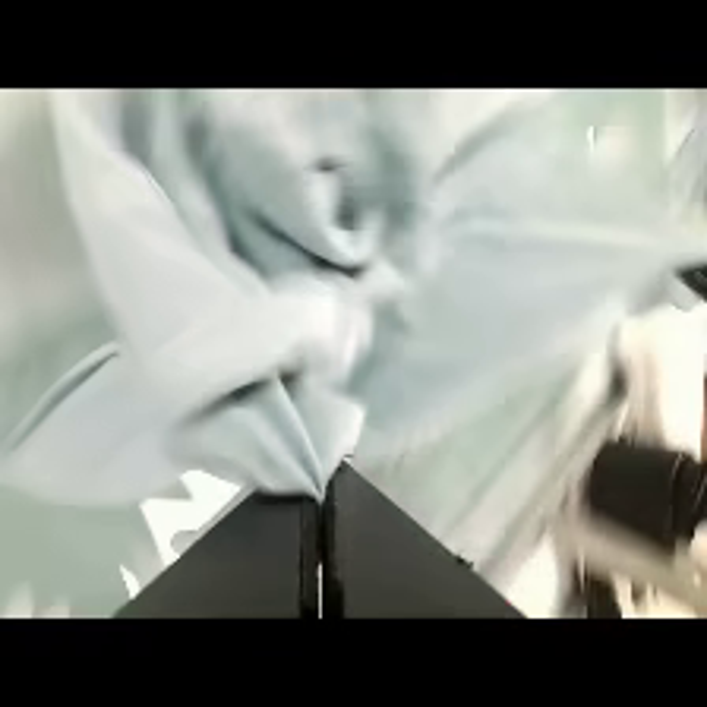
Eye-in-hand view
I need to know which of the spot at pixel (45, 503) and the spot at pixel (620, 465) is farther from the camera.
spot at pixel (620, 465)
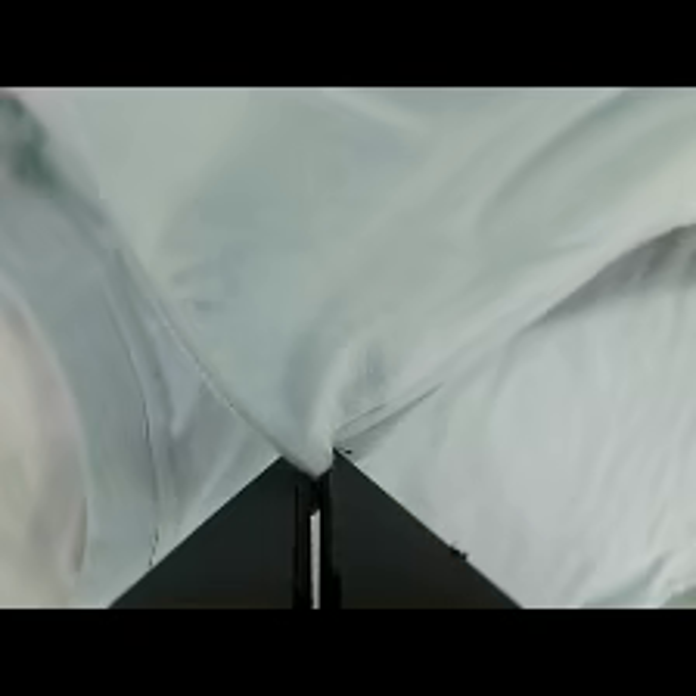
I need to know which of the spot at pixel (73, 197) and the spot at pixel (526, 560) is farther from the camera.
spot at pixel (526, 560)
